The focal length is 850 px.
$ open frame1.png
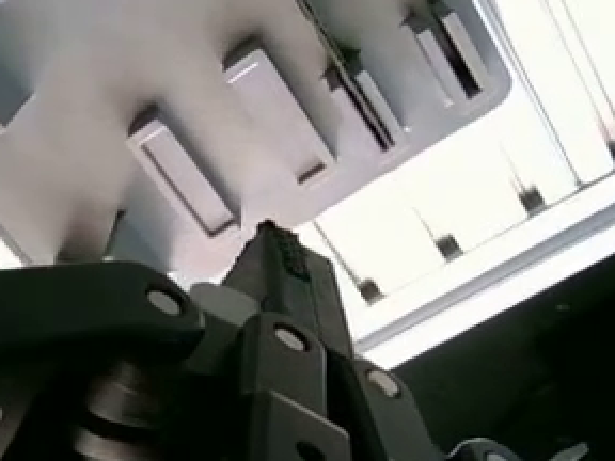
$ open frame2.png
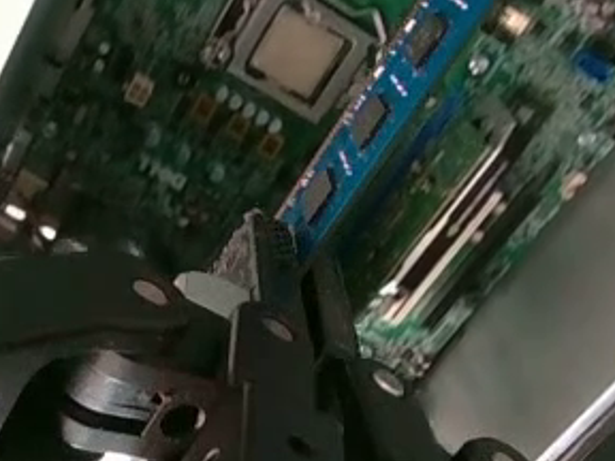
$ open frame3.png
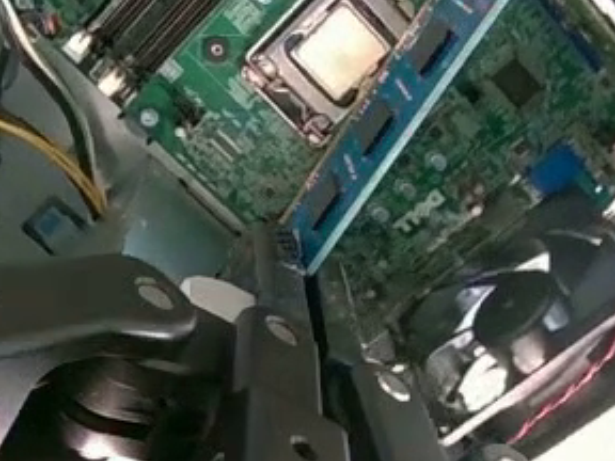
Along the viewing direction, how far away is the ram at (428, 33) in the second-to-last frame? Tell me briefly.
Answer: Looks like 17.1 cm.
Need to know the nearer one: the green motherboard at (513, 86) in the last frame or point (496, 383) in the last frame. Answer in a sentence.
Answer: That's point (496, 383) in the last frame.
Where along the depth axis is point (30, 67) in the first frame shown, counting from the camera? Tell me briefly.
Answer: Depth: 33.2 cm.
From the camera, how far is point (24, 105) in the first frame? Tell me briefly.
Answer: Maybe 33.8 cm.
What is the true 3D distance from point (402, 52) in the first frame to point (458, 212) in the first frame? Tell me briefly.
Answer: About 7.6 cm.
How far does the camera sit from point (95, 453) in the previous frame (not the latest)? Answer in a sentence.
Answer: Point (95, 453) in the previous frame (not the latest) sits about 10.9 cm away.
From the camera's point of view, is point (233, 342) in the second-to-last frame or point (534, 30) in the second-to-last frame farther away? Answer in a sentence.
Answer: Point (534, 30) in the second-to-last frame lies farther out.
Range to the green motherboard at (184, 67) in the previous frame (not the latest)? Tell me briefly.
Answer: Around 40.1 cm.
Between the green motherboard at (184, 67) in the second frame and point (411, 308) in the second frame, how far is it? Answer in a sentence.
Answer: That's roughly 17.2 cm.
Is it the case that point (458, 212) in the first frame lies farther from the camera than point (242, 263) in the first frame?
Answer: yes
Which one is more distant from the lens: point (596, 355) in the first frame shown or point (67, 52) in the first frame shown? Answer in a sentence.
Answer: Point (596, 355) in the first frame shown is the farther one.
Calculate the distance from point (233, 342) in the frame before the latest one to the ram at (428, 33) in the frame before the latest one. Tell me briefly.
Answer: roughly 8.3 cm
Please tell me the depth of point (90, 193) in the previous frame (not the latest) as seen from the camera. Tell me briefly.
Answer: 42.2 cm.
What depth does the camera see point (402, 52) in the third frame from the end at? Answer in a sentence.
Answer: The camera is 33.9 cm from point (402, 52) in the third frame from the end.
